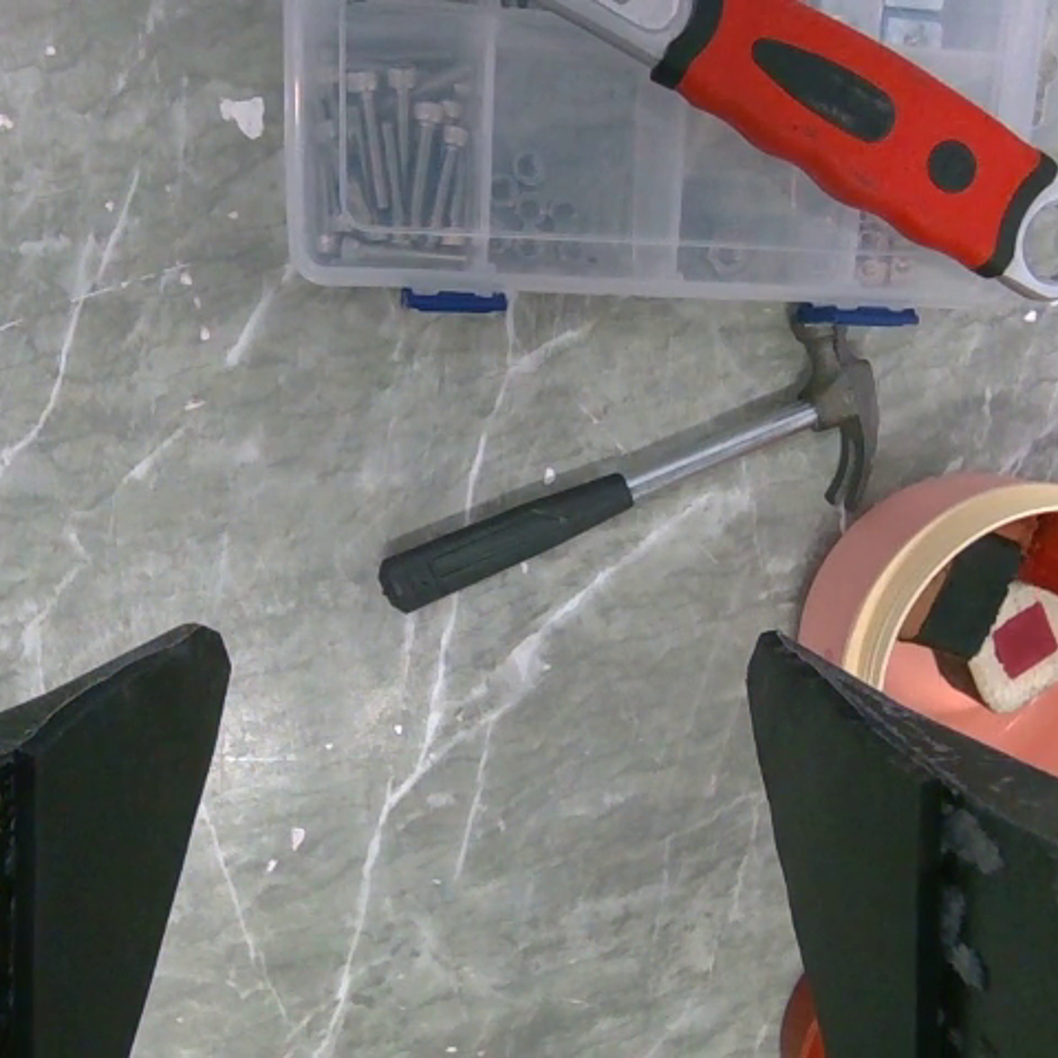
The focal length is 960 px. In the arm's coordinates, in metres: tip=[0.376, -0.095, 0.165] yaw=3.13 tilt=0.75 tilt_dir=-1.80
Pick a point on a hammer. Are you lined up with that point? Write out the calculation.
Hammer: pixel (508, 538)
Going straight down, the gripper lands at: (407, 514)
Error right in the image ~ 0.030 m
Error up in the image ~ -0.006 m
Image right, in the arm's axes = (cos(yaw), sin(yaw)) = (cos(3.13), sin(3.13)) = (-1.000, 0.012)
Image up, in the arm's axes = (-sin(yaw), cos(yaw)) = (-0.012, -1.000)
Move = error right * image right + error up * image up = 0.030 * (-1.000, 0.012) + (-0.006) * (-0.012, -1.000) = (-0.030, 0.006) m
New position = tip + move = (0.376, -0.095) + (-0.030, 0.006) = (0.346, -0.089) m
Distance to move = sqrt((-0.030)**2 + 0.006**2) = 0.031 m
Lined up (within 0.02 m)? 0.031 >= 0.02, so no
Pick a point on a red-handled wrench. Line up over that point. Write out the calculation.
Red-handled wrench: pixel (832, 104)
Going straight down, the gripper lands at: (407, 514)
Error right in the image ~ 0.100 m
Error up in the image ~ 0.109 m
Image right, in the arm's axes = (cos(yaw), sin(yaw)) = (cos(3.13), sin(3.13)) = (-1.000, 0.012)
Image up, in the arm's axes = (-sin(yaw), cos(yaw)) = (-0.012, -1.000)
Move = error right * image right + error up * image up = 0.100 * (-1.000, 0.012) + 0.109 * (-0.012, -1.000) = (-0.101, -0.108) m
New position = tip + move = (0.376, -0.095) + (-0.101, -0.108) = (0.275, -0.203) m
Distance to move = sqrt((-0.101)**2 + (-0.108)**2) = 0.148 m
Lined up before the move (within 0.02 m)? 0.148 >= 0.02, so no
